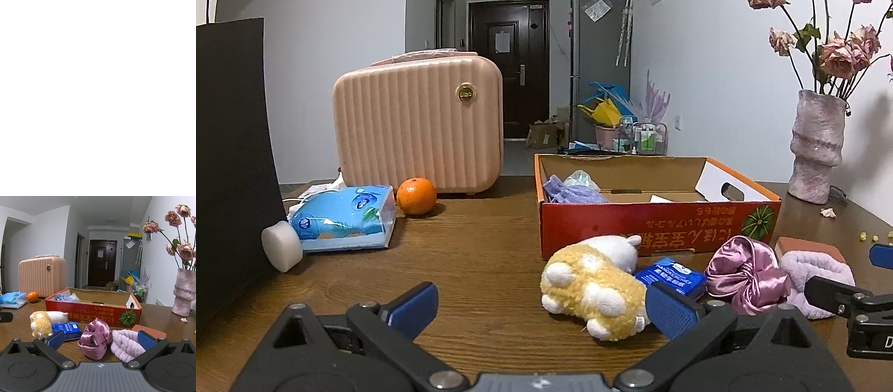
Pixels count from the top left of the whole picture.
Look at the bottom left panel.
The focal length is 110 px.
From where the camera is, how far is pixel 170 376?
0.113 ft

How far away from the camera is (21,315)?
1.234ft

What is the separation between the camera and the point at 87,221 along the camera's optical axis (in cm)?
375.3

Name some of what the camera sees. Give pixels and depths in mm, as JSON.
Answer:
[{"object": "satin scrunchie", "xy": [94, 338], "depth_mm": 199}, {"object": "orange box", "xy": [93, 312], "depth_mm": 349}]

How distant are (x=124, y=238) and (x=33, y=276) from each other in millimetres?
2857

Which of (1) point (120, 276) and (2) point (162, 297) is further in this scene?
(1) point (120, 276)

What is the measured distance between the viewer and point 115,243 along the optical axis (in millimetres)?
4492

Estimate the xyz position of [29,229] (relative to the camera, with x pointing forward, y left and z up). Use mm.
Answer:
(2657, 2176, 2113)

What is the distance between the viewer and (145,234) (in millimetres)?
2369

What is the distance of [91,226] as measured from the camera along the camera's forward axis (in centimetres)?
417.4

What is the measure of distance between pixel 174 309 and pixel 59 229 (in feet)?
10.22

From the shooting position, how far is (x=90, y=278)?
5035mm

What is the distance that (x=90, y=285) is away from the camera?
5105mm

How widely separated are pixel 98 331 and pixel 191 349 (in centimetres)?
20.4

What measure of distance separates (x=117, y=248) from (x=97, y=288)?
1947mm

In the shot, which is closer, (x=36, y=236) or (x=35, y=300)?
(x=35, y=300)

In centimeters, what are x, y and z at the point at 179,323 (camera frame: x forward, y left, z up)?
(37.8, -35.1, -12.0)

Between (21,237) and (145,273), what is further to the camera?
(21,237)
